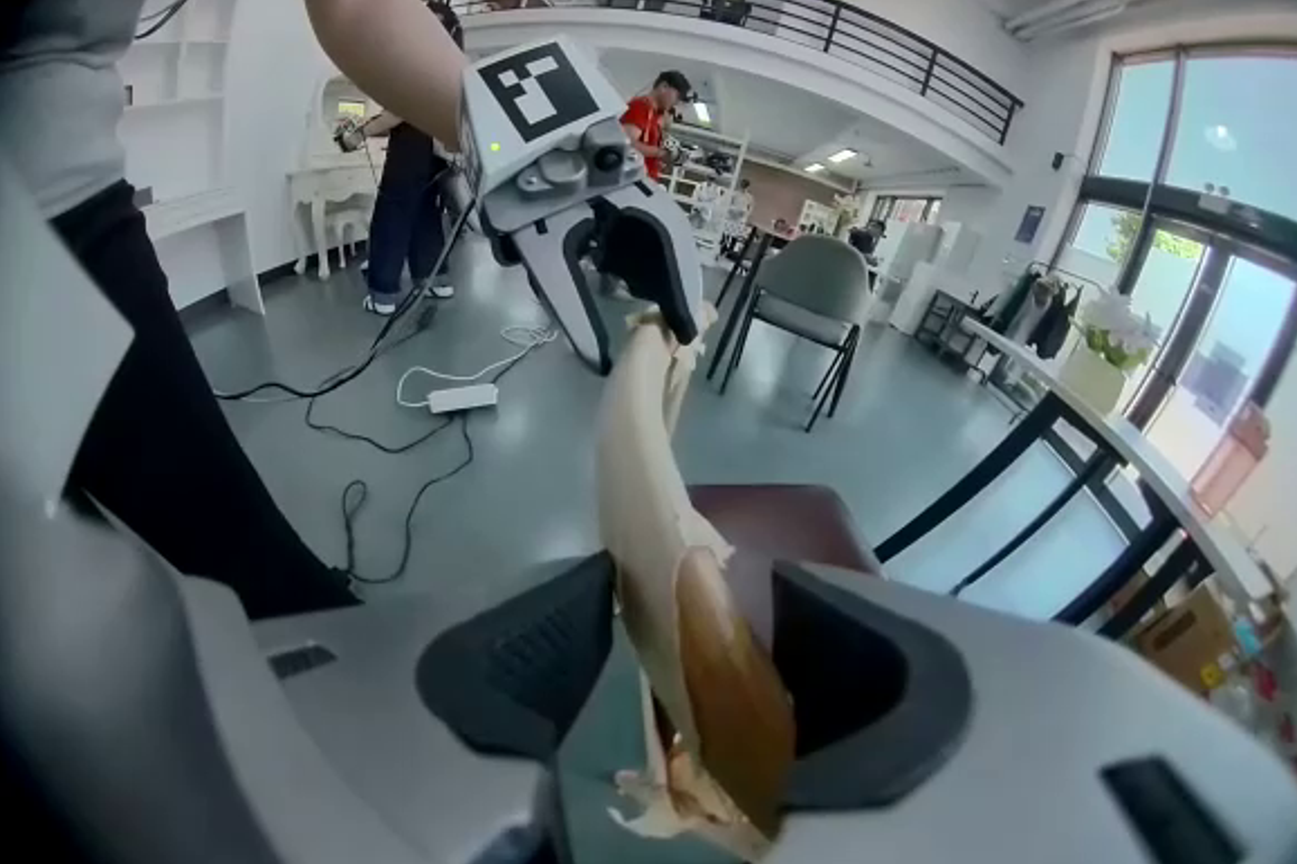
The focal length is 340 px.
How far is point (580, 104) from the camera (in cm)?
14.3
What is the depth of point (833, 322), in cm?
144.5
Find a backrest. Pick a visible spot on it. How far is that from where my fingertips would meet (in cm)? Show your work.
Where the fingertips would meet: pixel (679, 559), depth ~ 10.7 cm
Backrest: pixel (817, 272), depth ~ 116.5 cm
Ahead = object depth - fingertip depth = 116.5 - 10.7 = 105.8 cm
Right of the fingertips ~ 44.0 cm
Down from the fingertips ~ -52.5 cm
Straight-line distance = sqrt(ahead**2 + right**2 + down**2) = sqrt(105.8**2 + 44.0**2 + (-52.5)**2) = 126.0 cm
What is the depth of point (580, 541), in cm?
83.2
